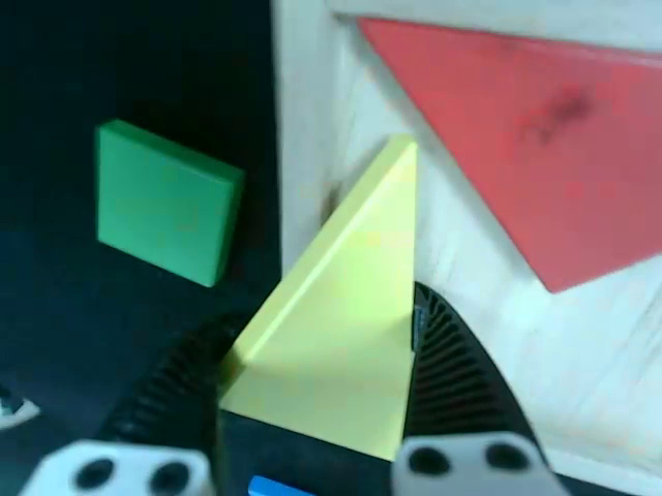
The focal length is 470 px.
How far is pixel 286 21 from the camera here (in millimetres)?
91

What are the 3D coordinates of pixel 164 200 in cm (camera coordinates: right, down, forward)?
(-4.0, -1.0, 11.7)

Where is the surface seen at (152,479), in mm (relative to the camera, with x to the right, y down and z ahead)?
(-27, 37, 73)

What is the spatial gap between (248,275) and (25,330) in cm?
10.3

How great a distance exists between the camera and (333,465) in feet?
0.58

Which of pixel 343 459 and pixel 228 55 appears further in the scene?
pixel 343 459

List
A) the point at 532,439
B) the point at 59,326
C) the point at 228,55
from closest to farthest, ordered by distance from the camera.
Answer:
1. the point at 532,439
2. the point at 228,55
3. the point at 59,326

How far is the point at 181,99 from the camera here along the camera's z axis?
0.11 metres

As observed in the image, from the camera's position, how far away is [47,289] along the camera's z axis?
0.533 feet

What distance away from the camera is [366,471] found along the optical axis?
0.575 ft

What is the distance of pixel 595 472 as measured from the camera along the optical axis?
14.0 centimetres

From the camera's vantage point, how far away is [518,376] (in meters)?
0.13

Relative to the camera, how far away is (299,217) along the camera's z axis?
4.43 inches

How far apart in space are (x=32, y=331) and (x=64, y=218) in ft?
0.21

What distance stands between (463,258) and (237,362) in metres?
0.06

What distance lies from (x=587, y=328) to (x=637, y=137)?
5.3 centimetres

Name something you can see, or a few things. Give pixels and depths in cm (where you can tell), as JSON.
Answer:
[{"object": "yellow triangle", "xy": [341, 301]}, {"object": "large red triangle", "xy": [548, 156], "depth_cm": 9.0}, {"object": "green square", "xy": [164, 202], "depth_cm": 11.7}]

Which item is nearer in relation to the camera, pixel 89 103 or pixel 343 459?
pixel 89 103
